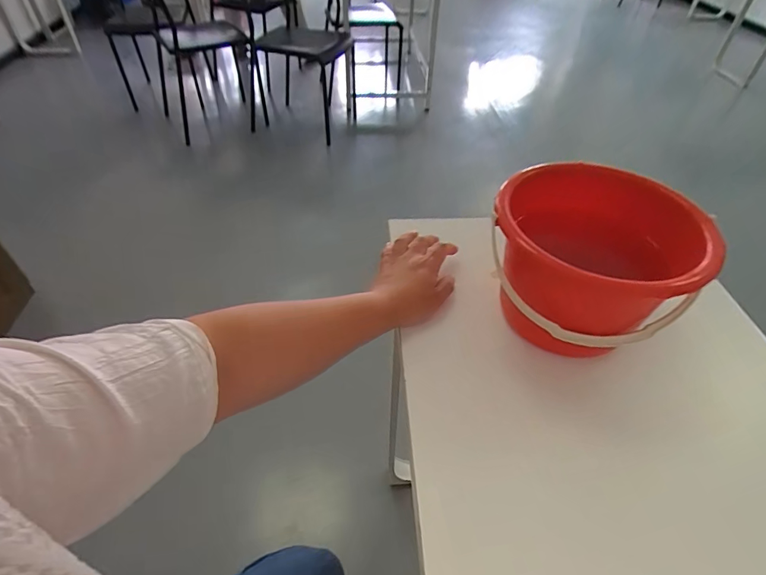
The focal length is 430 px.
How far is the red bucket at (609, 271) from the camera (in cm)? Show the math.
Edge pixels: (493, 252), (726, 252)
Real size ≈ 24.1 cm
Size in pixels = 726 - 493 = 233 px
Depth = focal length × real size / size in pixels = 430 × 24.1 / 233 = 44.5 cm
